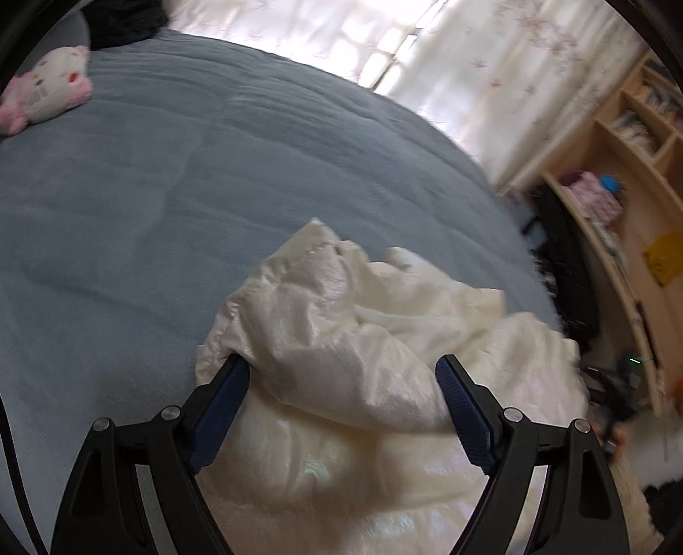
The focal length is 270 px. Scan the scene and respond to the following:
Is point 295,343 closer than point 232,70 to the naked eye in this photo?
Yes

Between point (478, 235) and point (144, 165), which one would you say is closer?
point (144, 165)

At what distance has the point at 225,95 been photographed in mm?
402

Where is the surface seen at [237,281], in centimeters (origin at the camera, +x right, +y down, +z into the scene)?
(-9.4, 0.3, 23.4)

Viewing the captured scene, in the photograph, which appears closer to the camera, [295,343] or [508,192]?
[295,343]

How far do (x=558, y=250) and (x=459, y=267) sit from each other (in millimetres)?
862

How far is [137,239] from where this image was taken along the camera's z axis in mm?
200

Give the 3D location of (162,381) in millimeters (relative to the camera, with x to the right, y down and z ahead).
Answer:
(-130, 74, 156)

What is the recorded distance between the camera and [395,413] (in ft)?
0.303

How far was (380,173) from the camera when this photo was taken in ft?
1.592

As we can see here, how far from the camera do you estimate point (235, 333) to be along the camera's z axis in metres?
0.099

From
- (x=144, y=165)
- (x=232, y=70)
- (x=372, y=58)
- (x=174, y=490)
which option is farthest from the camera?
(x=372, y=58)

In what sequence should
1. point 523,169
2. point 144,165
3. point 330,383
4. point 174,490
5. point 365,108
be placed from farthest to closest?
point 523,169 > point 365,108 > point 144,165 > point 330,383 > point 174,490

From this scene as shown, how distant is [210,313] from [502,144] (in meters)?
1.345

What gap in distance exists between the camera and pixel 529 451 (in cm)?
4.6

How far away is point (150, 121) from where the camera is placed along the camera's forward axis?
282mm

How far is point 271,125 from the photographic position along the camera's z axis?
15.97 inches

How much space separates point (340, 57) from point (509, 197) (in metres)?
1.089

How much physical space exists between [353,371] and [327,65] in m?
1.184

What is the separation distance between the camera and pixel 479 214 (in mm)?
663

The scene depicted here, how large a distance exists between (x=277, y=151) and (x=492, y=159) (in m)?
1.143

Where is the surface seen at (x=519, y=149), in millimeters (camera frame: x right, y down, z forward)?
(839, -616, 983)

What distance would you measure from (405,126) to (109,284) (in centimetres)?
90.0
